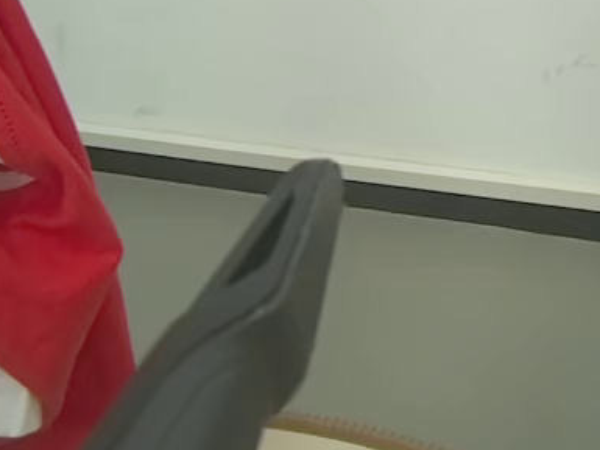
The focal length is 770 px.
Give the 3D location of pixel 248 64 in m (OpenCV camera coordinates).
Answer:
(-0.051, -0.168, 0.823)

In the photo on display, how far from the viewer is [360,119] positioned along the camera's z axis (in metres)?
0.799

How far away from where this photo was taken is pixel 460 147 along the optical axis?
0.762m

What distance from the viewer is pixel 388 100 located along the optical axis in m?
0.767

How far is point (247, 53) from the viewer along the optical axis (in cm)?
81.6

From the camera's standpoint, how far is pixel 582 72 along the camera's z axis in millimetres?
642

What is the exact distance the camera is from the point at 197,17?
81.5 cm

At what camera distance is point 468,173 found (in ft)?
2.538

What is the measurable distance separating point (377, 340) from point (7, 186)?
0.525m

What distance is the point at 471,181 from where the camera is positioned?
769 millimetres

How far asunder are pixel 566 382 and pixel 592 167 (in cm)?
20.9

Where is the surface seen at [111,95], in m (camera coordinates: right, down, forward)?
(-0.207, -0.150, 0.948)

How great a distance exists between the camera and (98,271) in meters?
0.264

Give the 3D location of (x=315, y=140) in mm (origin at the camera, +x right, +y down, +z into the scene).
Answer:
(18, -91, 839)

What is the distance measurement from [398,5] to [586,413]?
402 mm
